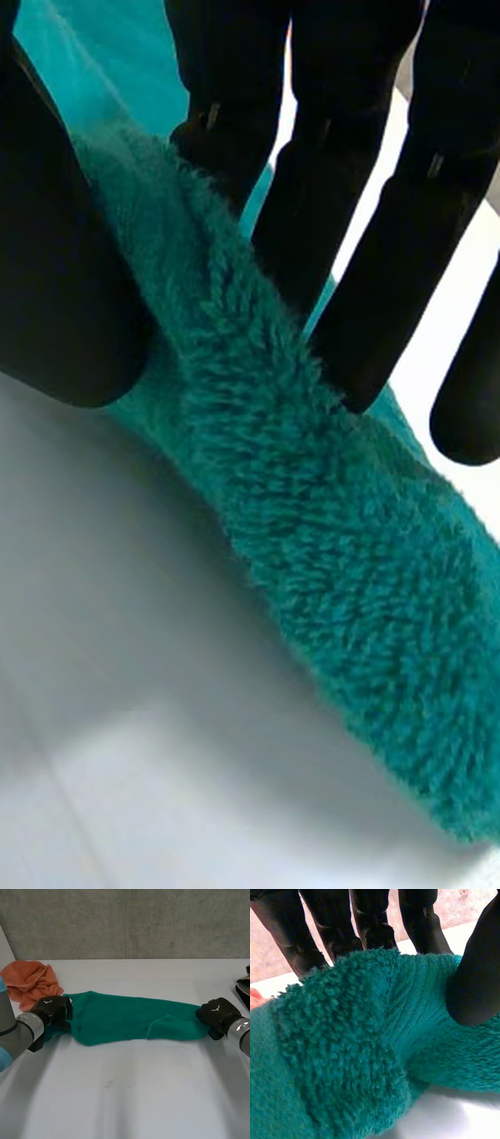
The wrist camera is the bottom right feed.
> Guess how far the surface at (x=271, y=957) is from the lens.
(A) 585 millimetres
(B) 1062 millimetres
A
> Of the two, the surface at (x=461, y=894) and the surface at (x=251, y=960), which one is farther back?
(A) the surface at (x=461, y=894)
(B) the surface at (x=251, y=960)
A
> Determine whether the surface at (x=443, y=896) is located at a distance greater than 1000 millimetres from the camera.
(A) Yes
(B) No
B
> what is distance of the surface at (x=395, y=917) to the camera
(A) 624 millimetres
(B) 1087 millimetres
A
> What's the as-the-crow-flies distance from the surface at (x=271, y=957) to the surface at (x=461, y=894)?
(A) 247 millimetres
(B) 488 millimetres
B
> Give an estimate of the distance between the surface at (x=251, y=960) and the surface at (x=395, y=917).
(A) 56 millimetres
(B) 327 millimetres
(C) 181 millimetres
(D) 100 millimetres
B
